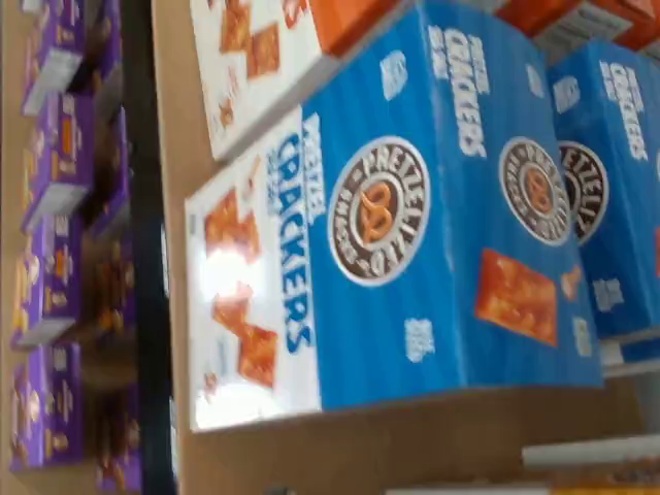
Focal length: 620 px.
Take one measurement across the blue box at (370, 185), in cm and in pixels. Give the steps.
Physical span ≈ 13.6 cm
Edge pixels: (356, 58), (396, 400)
Span in the image = √((396 - 356)² + (400 - 58)²) = 344 px
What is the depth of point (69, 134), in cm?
83.7
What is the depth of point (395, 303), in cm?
21.7
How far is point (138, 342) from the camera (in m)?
0.408
